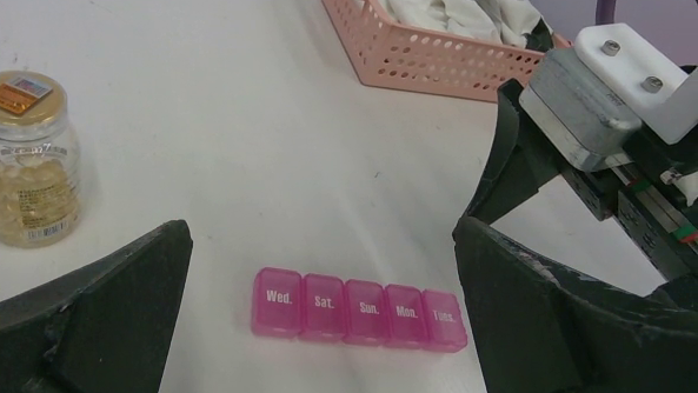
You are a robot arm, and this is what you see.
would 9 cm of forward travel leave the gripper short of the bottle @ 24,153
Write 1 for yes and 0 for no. 0
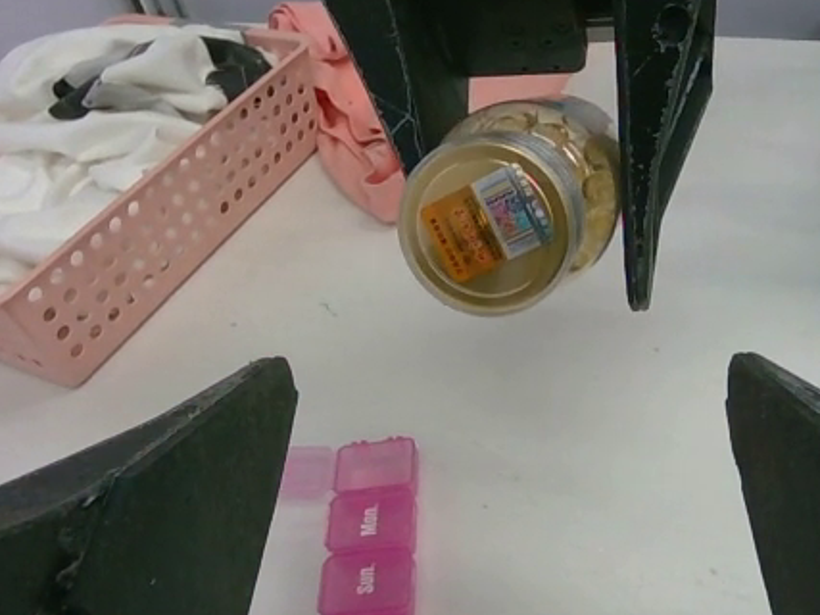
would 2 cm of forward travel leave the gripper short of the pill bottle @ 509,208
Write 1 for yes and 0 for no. 1
